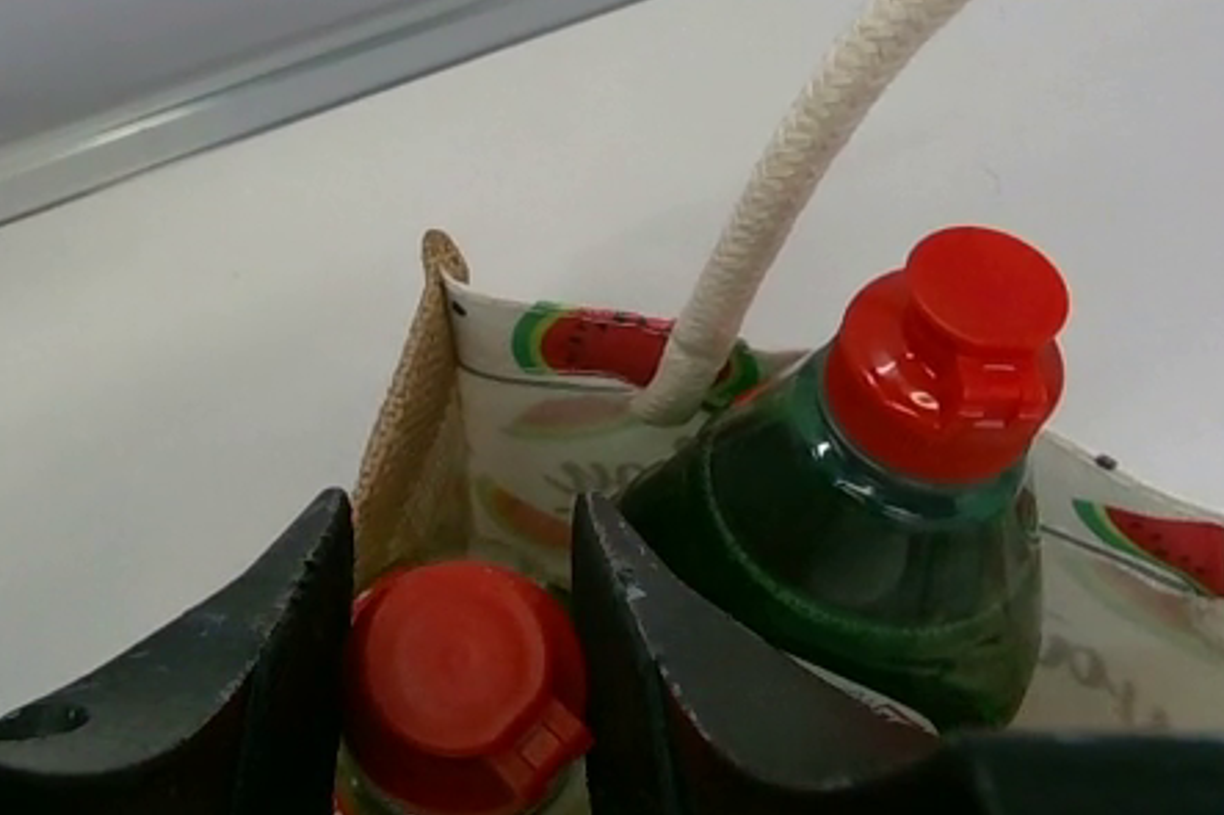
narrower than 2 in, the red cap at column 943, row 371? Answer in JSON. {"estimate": true}
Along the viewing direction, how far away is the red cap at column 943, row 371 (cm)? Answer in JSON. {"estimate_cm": 13.8}
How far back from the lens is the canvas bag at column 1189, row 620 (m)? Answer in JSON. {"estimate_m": 0.192}
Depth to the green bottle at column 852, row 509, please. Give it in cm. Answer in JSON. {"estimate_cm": 15.7}
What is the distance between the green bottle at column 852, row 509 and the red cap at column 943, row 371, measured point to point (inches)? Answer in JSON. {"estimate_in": 1.1}
